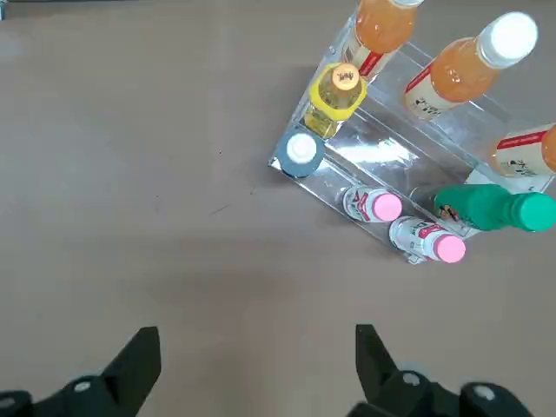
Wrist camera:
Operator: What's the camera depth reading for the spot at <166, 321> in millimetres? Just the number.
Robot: 696
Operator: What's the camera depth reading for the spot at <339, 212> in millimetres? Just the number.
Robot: 672
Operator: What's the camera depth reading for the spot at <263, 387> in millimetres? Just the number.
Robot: 699
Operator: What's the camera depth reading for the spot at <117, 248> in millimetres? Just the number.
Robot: 689
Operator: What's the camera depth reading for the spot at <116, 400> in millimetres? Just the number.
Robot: 105
